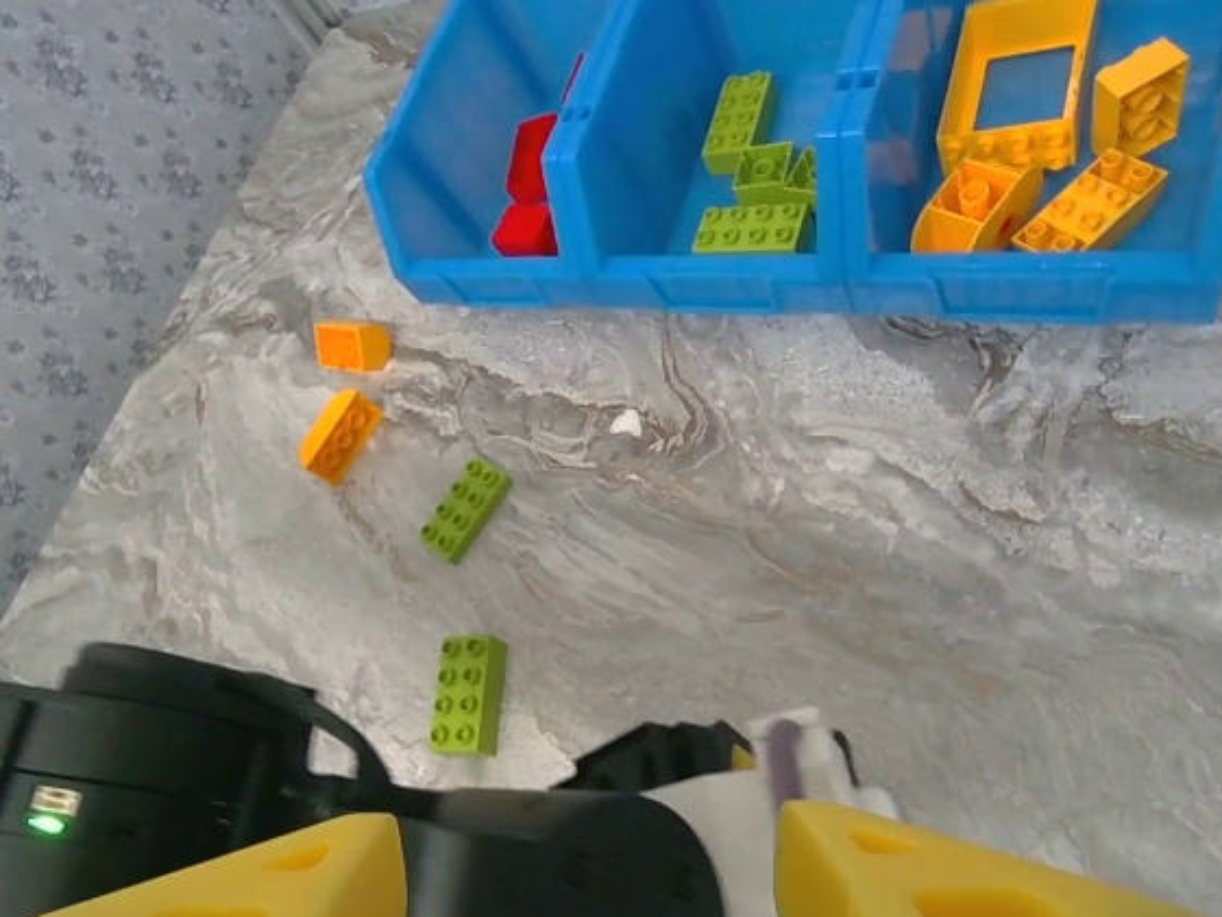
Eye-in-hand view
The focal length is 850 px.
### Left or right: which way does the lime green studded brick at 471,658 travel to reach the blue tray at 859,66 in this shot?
right

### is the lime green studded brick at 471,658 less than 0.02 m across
no

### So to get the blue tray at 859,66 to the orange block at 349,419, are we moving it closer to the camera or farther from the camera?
farther

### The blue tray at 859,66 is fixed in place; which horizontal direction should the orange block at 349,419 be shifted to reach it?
right

